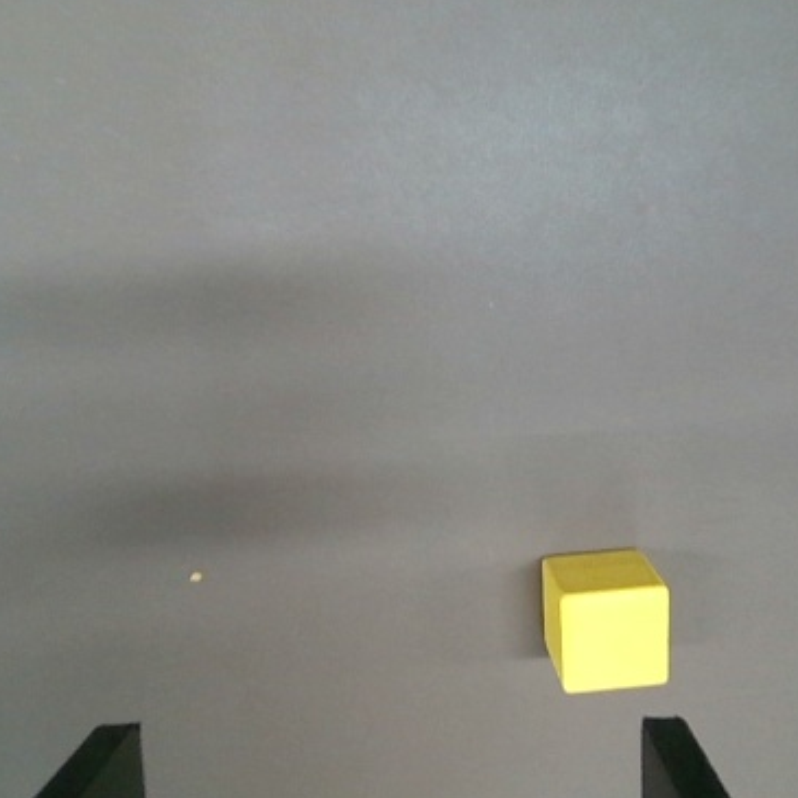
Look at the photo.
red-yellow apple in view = No
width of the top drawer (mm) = No top drawer in this image
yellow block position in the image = (608, 617)
